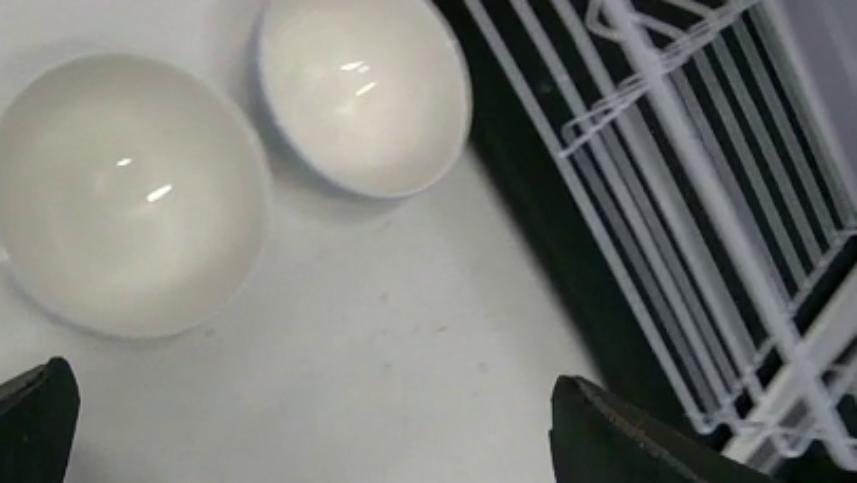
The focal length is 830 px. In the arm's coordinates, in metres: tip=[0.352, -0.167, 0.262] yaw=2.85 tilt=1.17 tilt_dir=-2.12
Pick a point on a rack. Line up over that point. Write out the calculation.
Rack: pixel (743, 248)
Going straight down, the gripper lands at: (43, 433)
Gap right in the image ≈ 0.289 m
Gap up in the image ≈ 0.092 m
Image right, in the arm's axes = (cos(yaw), sin(yaw)) = (cos(2.85), sin(2.85)) = (-0.958, 0.287)
Image up, in the arm's axes = (-sin(yaw), cos(yaw)) = (-0.287, -0.958)
Move = gap right × image right + gap up × image up = 0.289 × (-0.958, 0.287) + 0.092 × (-0.287, -0.958) = (-0.303, -0.005) m
New position = tip + move = (0.352, -0.167) + (-0.303, -0.005) = (0.049, -0.172) m
Distance to move = √((-0.303)² + (-0.005)²) = 0.303 m
Lined up to begin with (within 0.02 m)? 0.303 ≥ 0.02, so no
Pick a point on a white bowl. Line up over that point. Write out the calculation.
White bowl: pixel (362, 75)
Going straight down, the gripper lands at: (43, 433)
Gap right in the image ≈ 0.139 m
Gap up in the image ≈ 0.189 m
Image right, in the arm's axes = (cos(yaw), sin(yaw)) = (cos(2.85), sin(2.85)) = (-0.958, 0.287)
Image up, in the arm's axes = (-sin(yaw), cos(yaw)) = (-0.287, -0.958)
Move = gap right × image right + gap up × image up = 0.139 × (-0.958, 0.287) + 0.189 × (-0.287, -0.958) = (-0.187, -0.141) m
New position = tip + move = (0.352, -0.167) + (-0.187, -0.141) = (0.165, -0.308) m
Distance to move = √((-0.187)² + (-0.141)²) = 0.234 m
Lined up to begin with (within 0.02 m)? 0.234 ≥ 0.02, so no
